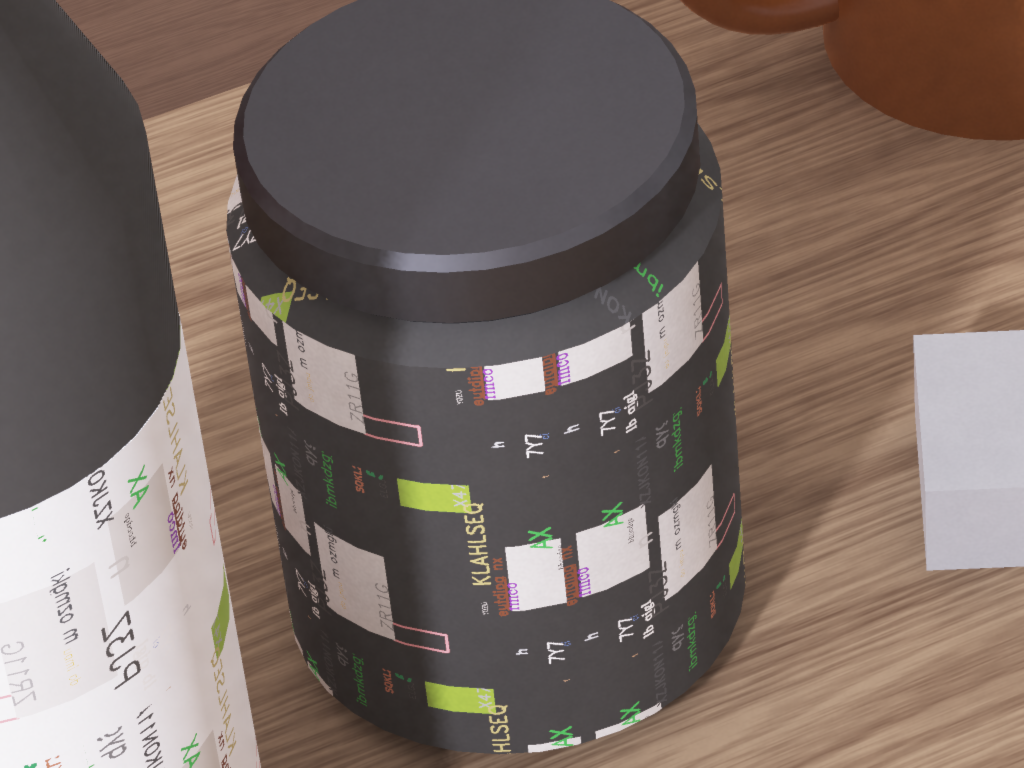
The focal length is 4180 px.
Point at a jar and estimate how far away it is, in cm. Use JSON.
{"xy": [491, 365], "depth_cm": 68.7}
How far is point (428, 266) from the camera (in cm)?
67.8
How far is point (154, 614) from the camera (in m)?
0.629
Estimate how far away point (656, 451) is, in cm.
71.5
